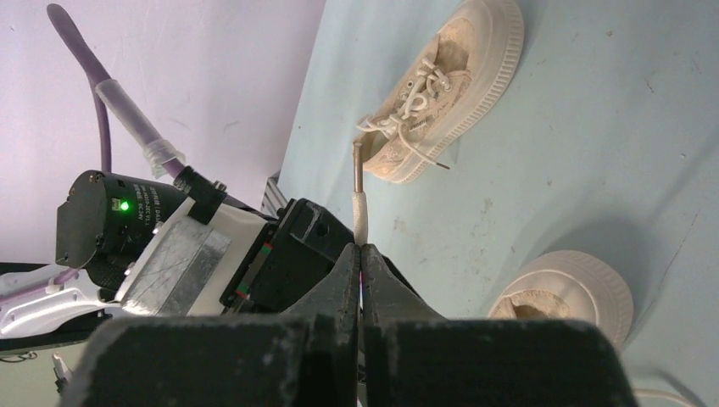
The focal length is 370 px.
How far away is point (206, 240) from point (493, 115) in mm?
345

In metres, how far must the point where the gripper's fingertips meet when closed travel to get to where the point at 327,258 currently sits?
0.06

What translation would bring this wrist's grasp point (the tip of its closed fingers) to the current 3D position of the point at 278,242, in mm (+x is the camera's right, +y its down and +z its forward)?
(-42, 2, 38)

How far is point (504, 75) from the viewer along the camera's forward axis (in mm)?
371

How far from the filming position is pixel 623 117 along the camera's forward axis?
301 millimetres

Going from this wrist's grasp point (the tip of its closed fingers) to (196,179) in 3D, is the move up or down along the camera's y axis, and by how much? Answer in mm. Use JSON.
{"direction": "up", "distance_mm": 28}

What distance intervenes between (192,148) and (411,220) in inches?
20.05

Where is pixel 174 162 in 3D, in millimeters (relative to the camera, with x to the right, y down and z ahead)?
(-80, -18, 154)

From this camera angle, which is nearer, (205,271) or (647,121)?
(205,271)

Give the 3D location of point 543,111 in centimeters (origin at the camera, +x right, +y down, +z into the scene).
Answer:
(17.7, -9.0, 35.4)

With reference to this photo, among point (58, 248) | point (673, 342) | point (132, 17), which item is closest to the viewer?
point (58, 248)

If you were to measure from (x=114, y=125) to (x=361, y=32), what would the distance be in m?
0.47

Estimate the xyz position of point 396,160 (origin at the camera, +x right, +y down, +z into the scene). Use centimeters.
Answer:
(4.1, -5.3, 44.9)

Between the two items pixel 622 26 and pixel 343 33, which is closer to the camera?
pixel 622 26

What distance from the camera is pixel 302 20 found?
2.341ft

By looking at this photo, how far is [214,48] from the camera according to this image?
0.67 meters

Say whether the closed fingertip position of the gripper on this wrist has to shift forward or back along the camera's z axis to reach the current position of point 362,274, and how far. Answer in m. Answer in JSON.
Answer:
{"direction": "back", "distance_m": 0.041}

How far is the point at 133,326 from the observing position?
3.4 cm

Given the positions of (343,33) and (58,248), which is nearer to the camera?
(58,248)

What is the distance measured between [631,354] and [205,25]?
0.74m

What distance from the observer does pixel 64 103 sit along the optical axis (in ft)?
1.96

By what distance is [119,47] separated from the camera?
0.59 m

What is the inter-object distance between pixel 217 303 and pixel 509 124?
33.4 cm

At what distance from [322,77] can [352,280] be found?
0.65 metres

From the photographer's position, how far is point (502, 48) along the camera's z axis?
356 millimetres

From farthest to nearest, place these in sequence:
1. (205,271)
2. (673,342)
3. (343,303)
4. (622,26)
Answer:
1. (622,26)
2. (673,342)
3. (205,271)
4. (343,303)

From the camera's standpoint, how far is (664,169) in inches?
10.98
